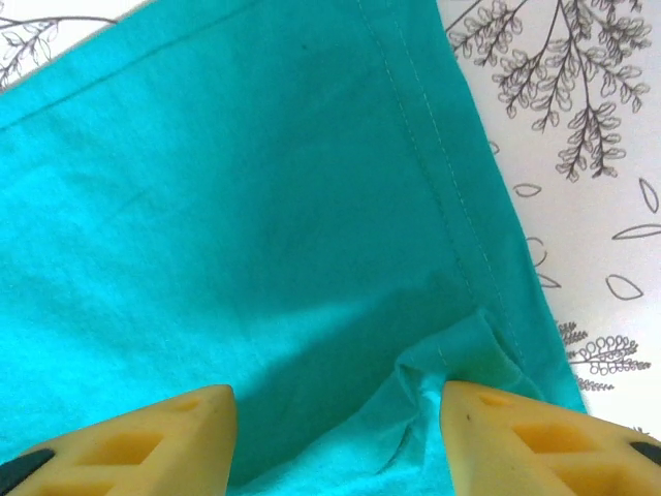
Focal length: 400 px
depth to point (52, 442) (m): 0.066
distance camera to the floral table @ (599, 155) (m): 0.098
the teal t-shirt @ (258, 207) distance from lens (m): 0.115
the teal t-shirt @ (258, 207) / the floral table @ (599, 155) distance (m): 0.089
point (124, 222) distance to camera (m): 0.122
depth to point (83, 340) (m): 0.125
